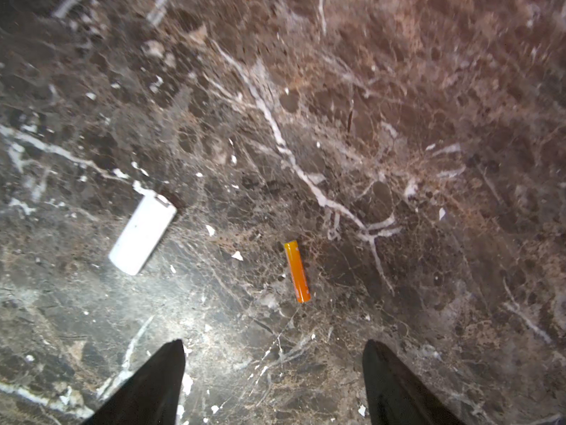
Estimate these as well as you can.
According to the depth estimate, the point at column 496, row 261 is twenty centimetres from the camera.
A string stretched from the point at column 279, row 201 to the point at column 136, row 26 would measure seventeen centimetres.
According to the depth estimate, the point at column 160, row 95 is eighteen centimetres from the camera.
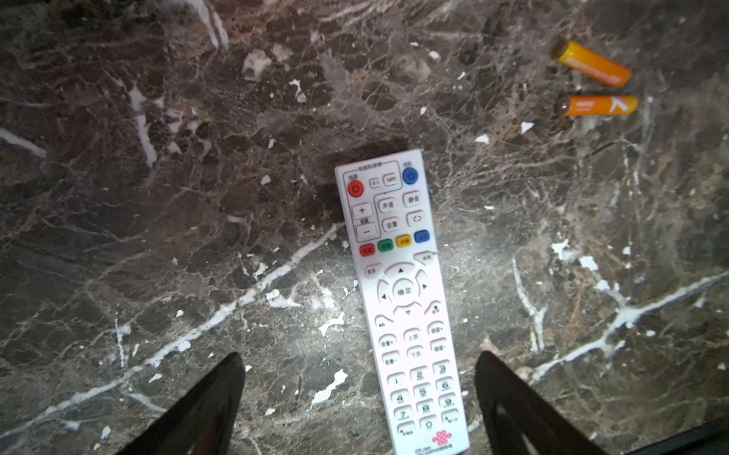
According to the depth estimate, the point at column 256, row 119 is fifteen centimetres from the camera.
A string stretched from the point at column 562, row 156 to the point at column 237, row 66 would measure twenty centimetres.
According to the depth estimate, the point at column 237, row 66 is fourteen centimetres from the camera.
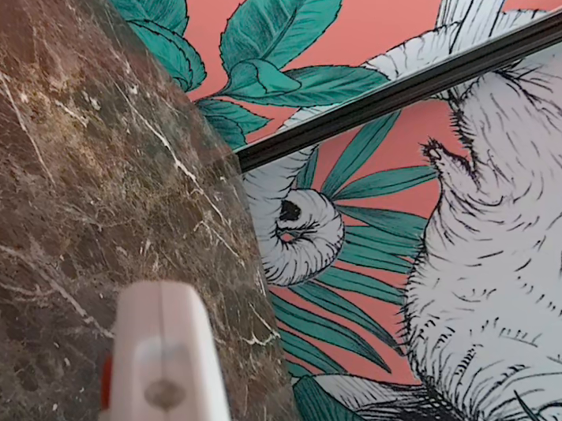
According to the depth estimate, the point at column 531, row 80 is ninety-one centimetres from the camera.
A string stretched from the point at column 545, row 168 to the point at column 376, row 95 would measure twenty-six centimetres.
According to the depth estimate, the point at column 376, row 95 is ninety-five centimetres from the camera.
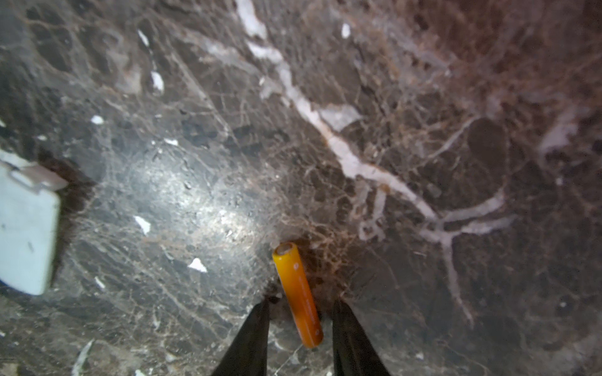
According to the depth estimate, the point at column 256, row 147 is eight centimetres from the camera.
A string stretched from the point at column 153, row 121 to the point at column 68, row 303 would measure ten centimetres.
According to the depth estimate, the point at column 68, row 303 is ten centimetres from the camera.
